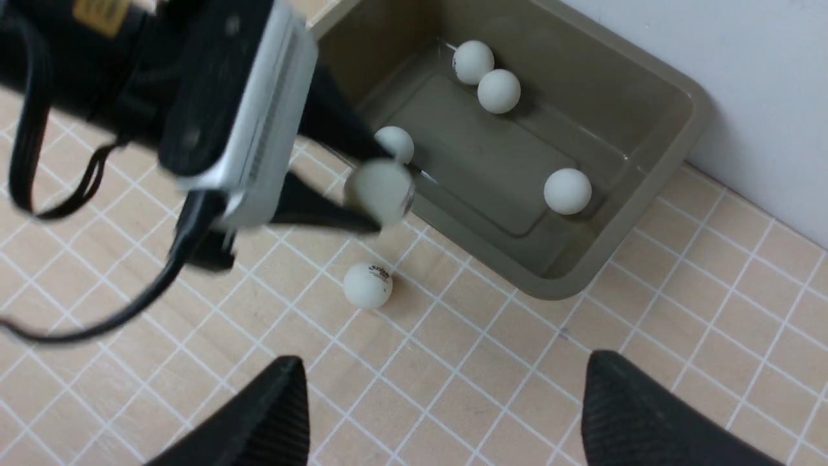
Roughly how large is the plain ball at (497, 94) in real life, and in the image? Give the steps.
Real size ≈ 3.9 cm
Endpoints: (489, 111), (509, 72)
Apparent size = sqrt((509 - 489)^2 + (111 - 72)^2) = 44 px
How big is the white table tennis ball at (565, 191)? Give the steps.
Real size ≈ 4.0 cm
Endpoints: (544, 191), (591, 191)
Apparent size = 591 - 544 = 47 px
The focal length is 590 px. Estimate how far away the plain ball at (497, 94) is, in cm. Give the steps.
Depth = focal length * real size / apparent size = 590 * 3.9 / 44 = 52.3 cm
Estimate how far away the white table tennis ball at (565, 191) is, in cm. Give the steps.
Depth = focal length * real size / apparent size = 590 * 4.0 / 47 = 50.2 cm
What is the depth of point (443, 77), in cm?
58.7
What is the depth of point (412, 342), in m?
0.484
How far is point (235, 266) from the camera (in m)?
0.509
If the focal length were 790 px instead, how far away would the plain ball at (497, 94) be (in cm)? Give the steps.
Depth = focal length * real size / apparent size = 790 * 3.9 / 44 = 70.0 cm
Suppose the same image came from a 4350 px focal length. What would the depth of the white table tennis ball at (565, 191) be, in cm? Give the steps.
Depth = focal length * real size / apparent size = 4350 * 4.0 / 47 = 370.2 cm
